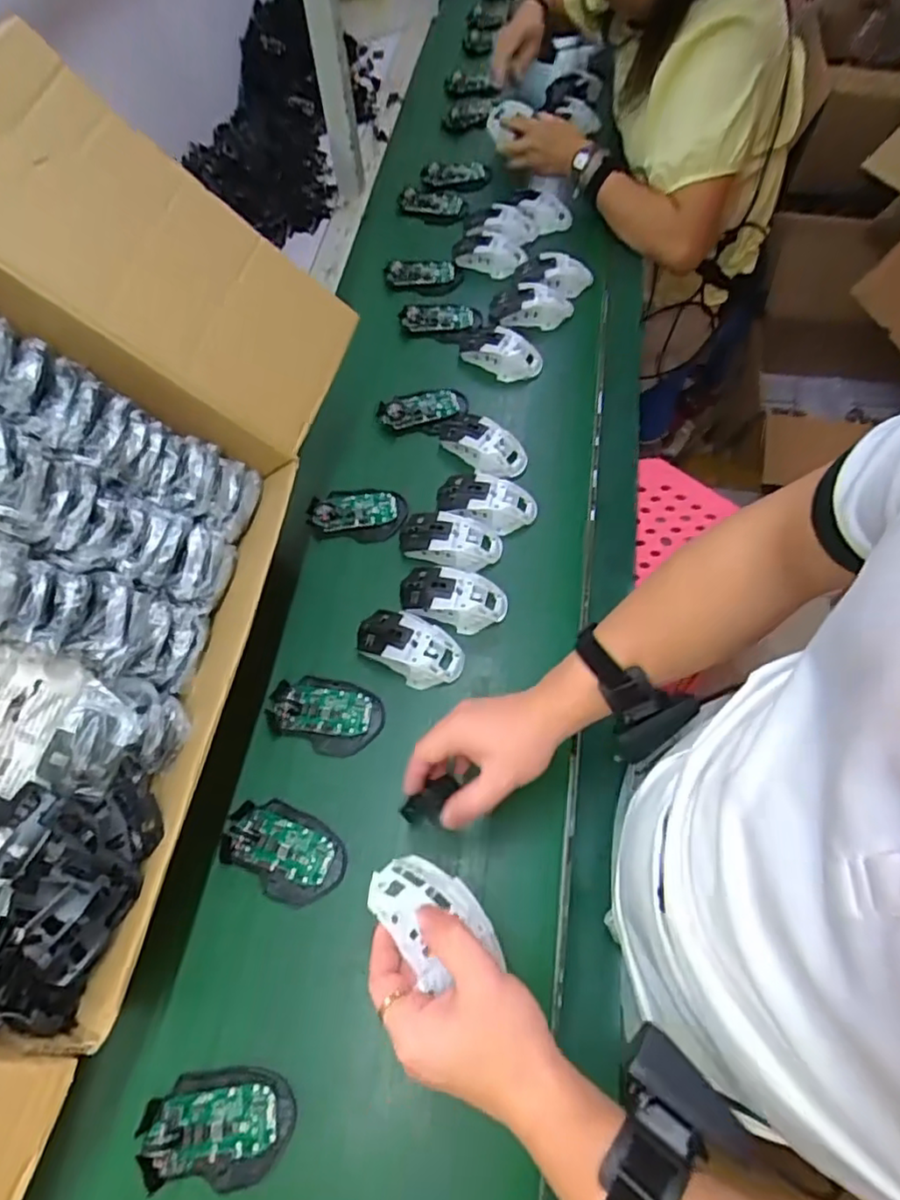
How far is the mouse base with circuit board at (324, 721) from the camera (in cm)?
64.3
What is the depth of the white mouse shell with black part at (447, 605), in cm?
69.0
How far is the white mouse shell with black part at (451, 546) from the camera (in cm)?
72.3
